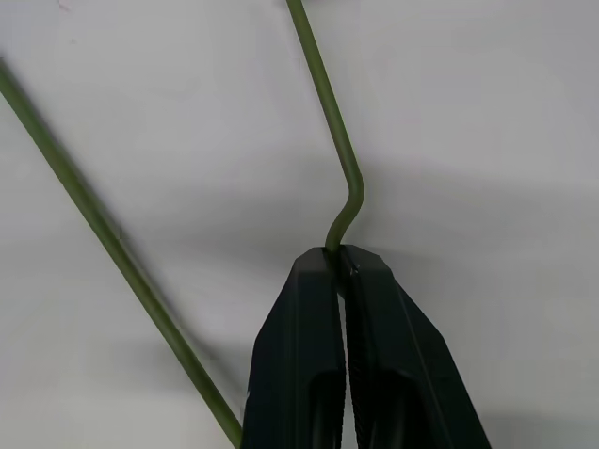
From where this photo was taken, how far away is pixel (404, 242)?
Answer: 102 millimetres
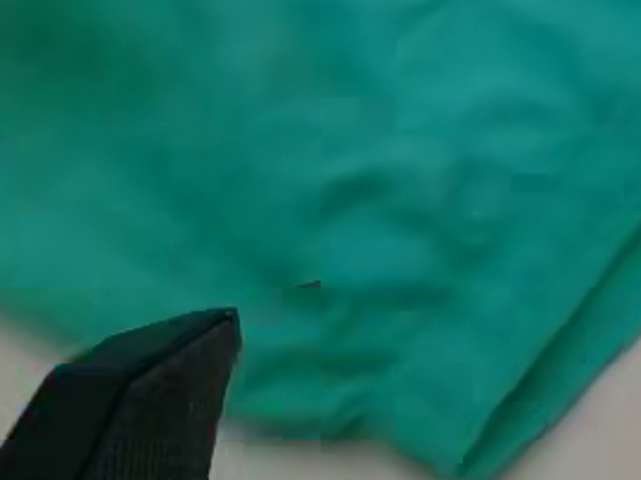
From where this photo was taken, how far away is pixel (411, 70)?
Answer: 265 millimetres
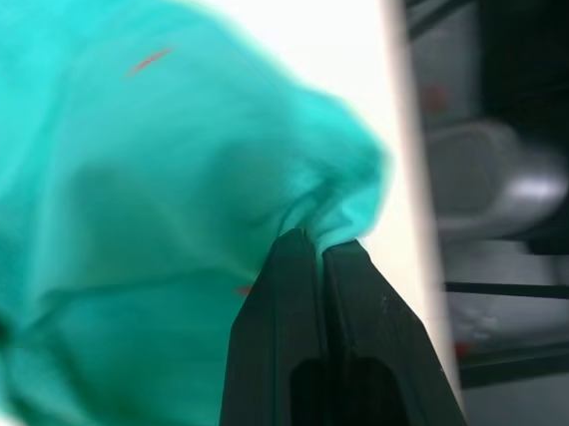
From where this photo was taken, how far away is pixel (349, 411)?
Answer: 61 millimetres
